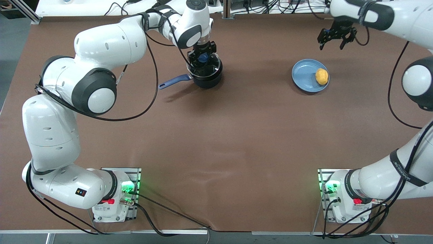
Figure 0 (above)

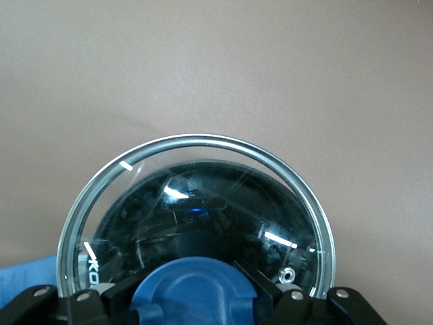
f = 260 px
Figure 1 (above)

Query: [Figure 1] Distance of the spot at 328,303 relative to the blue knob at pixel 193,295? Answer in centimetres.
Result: ~5.7cm.
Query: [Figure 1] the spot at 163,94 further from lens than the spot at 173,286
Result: Yes.
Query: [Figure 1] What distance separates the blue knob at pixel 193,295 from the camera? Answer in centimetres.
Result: ~11.7cm.
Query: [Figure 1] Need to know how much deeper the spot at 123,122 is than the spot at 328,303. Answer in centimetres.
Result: ~15.9cm.
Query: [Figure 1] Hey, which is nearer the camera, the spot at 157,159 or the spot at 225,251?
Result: The spot at 225,251.
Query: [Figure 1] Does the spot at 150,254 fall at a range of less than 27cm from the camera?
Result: Yes.
